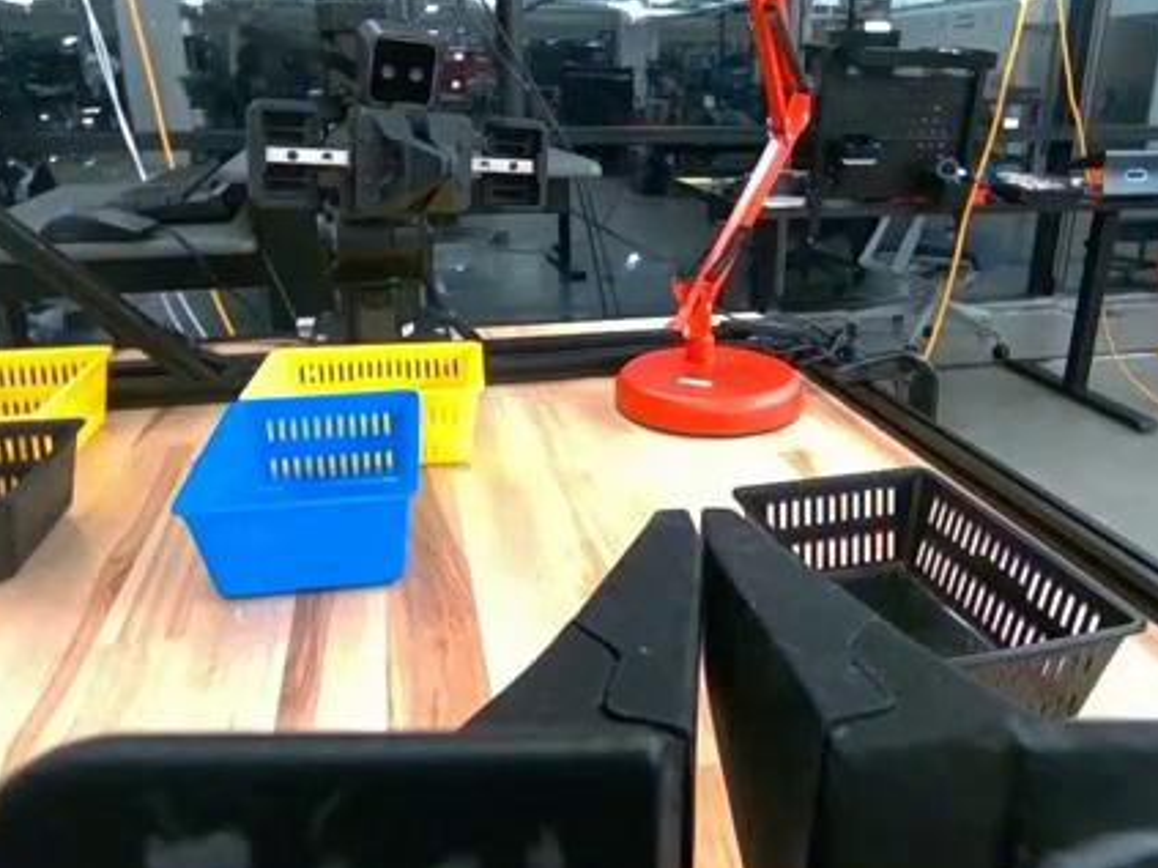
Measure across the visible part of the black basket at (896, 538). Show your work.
Physical span ≈ 16.2 cm
Edge pixels: (813, 480), (1099, 674)
Span in the image = √((1099 - 813)² + (674 - 480)²) = 346 px
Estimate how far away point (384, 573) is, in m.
0.458
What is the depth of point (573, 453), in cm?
63.1
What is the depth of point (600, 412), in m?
0.709
